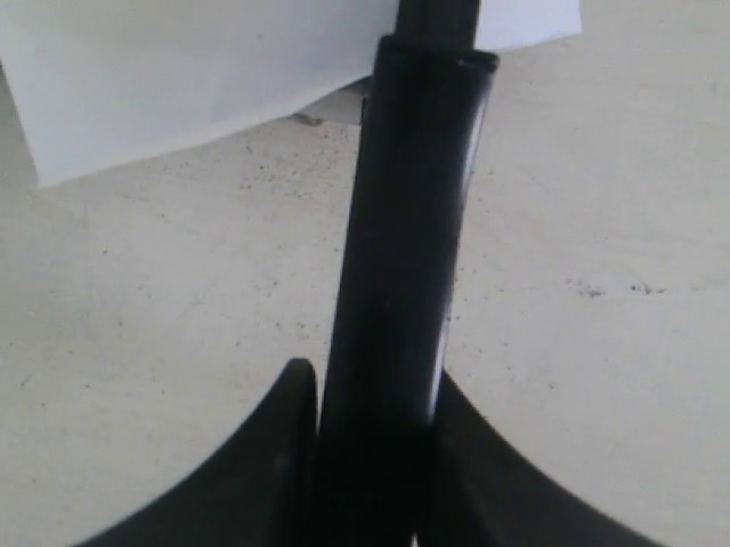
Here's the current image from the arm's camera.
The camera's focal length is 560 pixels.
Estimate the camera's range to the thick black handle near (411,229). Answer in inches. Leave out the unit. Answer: 3.4
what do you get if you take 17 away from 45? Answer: 45 minus 17 is 28.
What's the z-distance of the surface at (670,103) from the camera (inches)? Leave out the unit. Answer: 6.3
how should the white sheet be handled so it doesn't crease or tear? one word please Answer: gently
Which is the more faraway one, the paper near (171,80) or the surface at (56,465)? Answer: surface at (56,465)
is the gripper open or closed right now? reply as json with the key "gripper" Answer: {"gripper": "closed"}
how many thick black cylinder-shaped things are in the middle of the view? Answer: there's one thick black cylinder-shaped thing.
